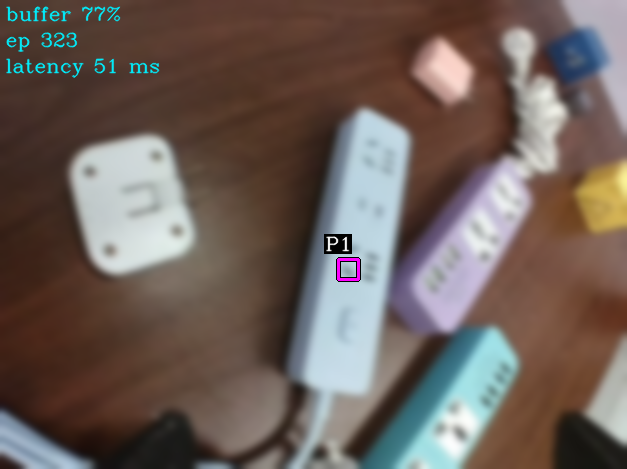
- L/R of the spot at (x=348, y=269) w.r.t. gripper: left
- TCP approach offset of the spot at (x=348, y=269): 14.5 cm
